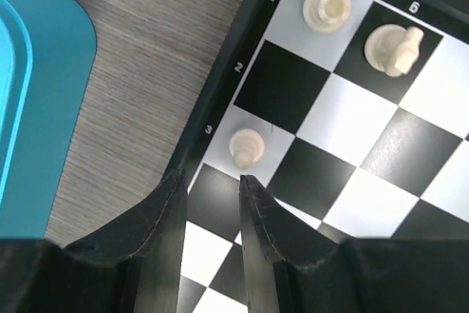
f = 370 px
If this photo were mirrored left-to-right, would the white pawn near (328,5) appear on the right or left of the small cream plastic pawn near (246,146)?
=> Left
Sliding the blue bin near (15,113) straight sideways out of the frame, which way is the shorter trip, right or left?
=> Left
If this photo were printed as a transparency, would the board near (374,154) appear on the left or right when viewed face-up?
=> Right
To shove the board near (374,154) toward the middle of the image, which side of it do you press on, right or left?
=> Right
